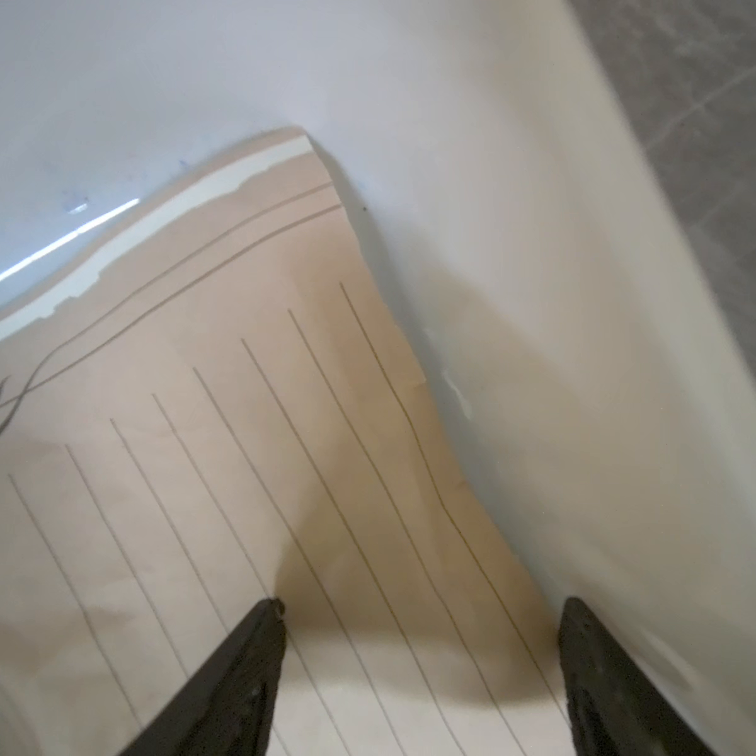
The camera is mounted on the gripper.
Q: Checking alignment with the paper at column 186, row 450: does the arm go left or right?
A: left
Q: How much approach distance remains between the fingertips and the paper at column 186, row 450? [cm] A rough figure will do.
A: roughly 2 centimeters
